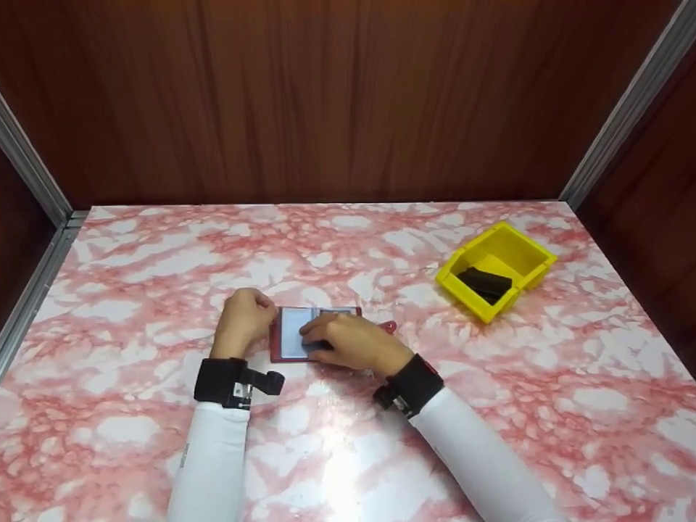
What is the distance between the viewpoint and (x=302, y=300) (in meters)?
0.690

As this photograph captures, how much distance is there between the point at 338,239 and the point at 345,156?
181mm

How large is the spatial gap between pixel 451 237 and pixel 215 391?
0.583 metres

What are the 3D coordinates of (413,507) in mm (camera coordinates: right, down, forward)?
(85, 320, 498)

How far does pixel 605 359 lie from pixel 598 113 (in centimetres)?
50.8

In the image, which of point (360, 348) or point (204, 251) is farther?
point (204, 251)

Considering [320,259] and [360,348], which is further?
[320,259]

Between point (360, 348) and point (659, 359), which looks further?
point (659, 359)

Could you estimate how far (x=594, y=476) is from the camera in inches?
21.31

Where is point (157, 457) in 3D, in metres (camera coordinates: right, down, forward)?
(-0.260, 0.267, 0.506)

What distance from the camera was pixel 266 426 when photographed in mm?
545

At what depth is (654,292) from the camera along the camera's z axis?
79.1 centimetres

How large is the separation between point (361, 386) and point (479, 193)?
0.588 m

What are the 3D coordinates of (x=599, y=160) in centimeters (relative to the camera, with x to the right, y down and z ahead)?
(55.9, -22.4, 88.1)

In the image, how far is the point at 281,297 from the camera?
0.689 meters

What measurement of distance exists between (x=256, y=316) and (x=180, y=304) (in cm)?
21.4

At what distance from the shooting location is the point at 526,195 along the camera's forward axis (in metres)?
0.972

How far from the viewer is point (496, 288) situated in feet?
2.505

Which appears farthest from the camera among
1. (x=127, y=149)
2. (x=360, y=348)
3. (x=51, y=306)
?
(x=127, y=149)

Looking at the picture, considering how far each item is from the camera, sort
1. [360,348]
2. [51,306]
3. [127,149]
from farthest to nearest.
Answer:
[127,149], [51,306], [360,348]

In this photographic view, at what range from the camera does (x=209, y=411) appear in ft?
1.453

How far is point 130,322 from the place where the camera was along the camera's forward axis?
0.636 meters

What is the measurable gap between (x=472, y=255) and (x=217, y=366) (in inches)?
21.07
